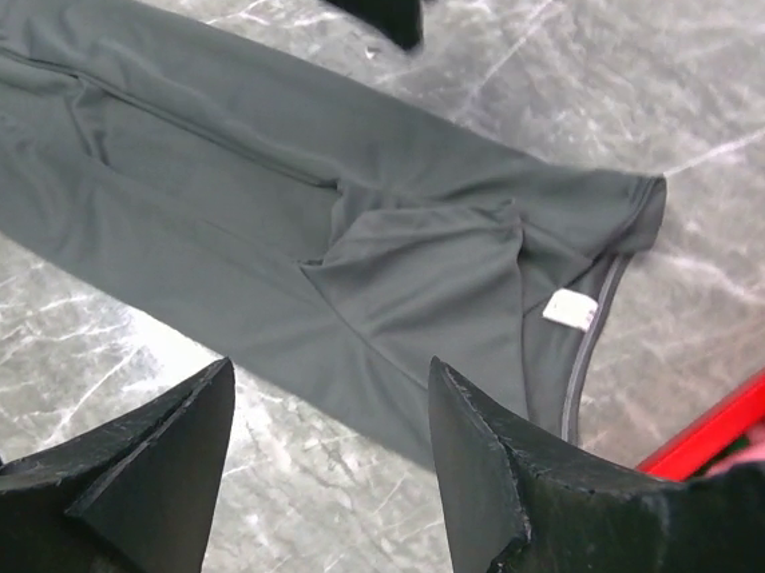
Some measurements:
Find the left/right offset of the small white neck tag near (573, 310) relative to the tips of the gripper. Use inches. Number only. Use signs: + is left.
-6.1
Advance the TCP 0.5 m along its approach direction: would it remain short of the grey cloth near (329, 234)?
No.
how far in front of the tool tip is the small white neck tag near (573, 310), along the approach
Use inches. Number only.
5.7
